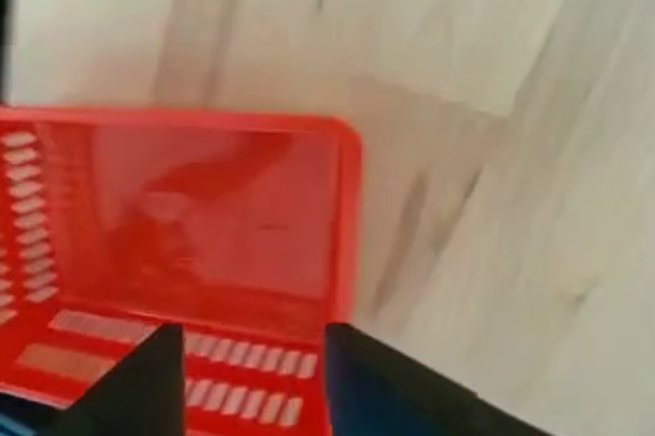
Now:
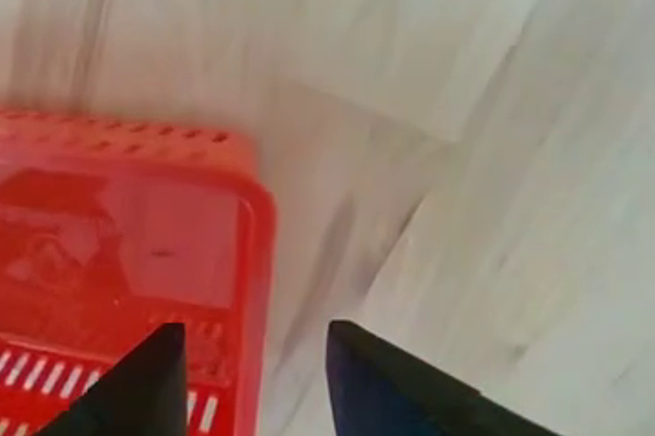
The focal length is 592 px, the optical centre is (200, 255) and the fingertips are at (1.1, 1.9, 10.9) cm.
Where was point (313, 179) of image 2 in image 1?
[394, 159]
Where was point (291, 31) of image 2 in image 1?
[372, 40]
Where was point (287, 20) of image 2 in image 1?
[369, 32]
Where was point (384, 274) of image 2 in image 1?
[456, 233]
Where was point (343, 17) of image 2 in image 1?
[413, 23]
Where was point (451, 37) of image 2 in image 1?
[498, 32]
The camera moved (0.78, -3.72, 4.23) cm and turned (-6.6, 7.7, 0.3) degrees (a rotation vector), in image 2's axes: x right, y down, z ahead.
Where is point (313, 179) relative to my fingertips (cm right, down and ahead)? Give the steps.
Match in image 1: (394, 159)
Lens distortion: small
With the camera's turn undone = (394, 159) rotated by (6.6, -7.7, -0.3) degrees = (312, 91)
Shift in y = 91 - 179 = -88 px
Pixels from centre = 91 - 255 = -164 px
Depth = (focal length * move down - pixels from centre * move ahead) / shift = (592 * (-3.72) - (-164) * 4.23) / (-88) = (-2202.24 - (-693.72)) / (-88) = -1508.52 / (-88) = 17.1 cm
Right of the camera = (x - centre x) * depth / focal length = (313 - 200) * 17.1 / 592 = 3.3 cm
Down from the camera = (y - centre y) * depth / focal length = (179 - 255) * 17.1 / 592 = -2.2 cm
From the fingertips = (right, down, depth) - fingertips = (3.3, -2.2, 17.1) - (1.1, 1.9, 10.9) = (2.2, -4.1, 6.2) cm
Between the fingers? no
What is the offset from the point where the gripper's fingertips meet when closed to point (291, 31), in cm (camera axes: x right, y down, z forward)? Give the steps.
Match in image 1: (372, 40)
Lens distortion: small
With the camera's turn undone = (372, 40) rotated by (6.6, -7.7, -0.3) degrees = (293, -34)
Shift in y = -34 - 31 = -65 px
Pixels from centre = -34 - 255 = -289 px
Depth = (focal length * move down - pixels from centre * move ahead) / shift = (592 * (-3.72) - (-289) * 4.23) / (-65) = (-2202.24 - (-1222.47)) / (-65) = -979.77 / (-65) = 15.1 cm
Right of the camera = (x - centre x) * depth / focal length = (291 - 200) * 15.1 / 592 = 2.3 cm
Down from the camera = (y - centre y) * depth / focal length = (31 - 255) * 15.1 / 592 = -5.7 cm
From the fingertips = (right, down, depth) - fingertips = (2.3, -5.7, 15.1) - (1.1, 1.9, 10.9) = (1.2, -7.6, 4.2) cm
Between the fingers? no
